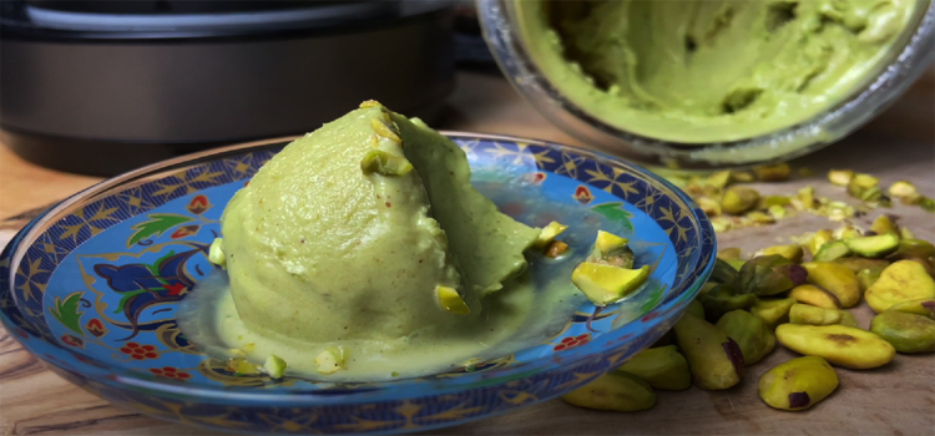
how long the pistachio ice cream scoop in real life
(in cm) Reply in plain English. Roughly 5.5cm at its longest.
